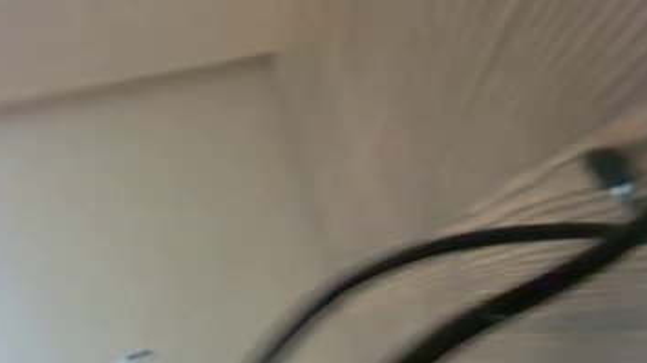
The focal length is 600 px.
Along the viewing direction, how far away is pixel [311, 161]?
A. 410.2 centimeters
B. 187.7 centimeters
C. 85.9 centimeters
C.

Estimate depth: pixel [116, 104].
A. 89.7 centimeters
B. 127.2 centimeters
A.

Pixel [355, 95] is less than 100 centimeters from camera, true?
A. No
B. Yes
B.

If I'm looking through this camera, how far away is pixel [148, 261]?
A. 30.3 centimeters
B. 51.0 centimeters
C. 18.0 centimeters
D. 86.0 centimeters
D.

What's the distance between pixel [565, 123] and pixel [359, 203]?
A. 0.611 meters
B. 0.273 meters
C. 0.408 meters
C.

